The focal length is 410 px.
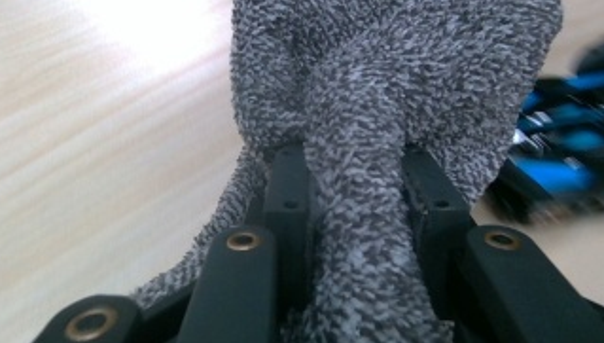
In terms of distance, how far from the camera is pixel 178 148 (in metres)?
0.188

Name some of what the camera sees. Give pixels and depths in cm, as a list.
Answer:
- cloth (383, 65): 9.5 cm

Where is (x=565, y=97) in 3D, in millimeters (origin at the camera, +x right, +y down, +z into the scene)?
(118, -33, 179)

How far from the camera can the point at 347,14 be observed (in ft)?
0.338

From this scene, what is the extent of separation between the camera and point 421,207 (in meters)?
0.076

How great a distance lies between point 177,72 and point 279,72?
125 mm

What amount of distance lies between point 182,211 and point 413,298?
0.407ft

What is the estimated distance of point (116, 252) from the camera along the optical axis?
164mm

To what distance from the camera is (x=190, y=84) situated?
20.7 cm

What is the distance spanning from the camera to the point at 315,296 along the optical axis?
75 mm

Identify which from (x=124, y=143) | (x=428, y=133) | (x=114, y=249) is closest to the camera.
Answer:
(x=428, y=133)

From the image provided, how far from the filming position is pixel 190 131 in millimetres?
193

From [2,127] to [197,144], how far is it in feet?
0.295

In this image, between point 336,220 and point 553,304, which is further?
point 336,220

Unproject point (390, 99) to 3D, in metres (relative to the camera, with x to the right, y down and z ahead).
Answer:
(0.020, -0.016, 0.092)

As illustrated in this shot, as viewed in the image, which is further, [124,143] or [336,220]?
[124,143]

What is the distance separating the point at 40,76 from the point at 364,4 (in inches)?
7.04

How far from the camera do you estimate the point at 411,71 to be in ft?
0.312
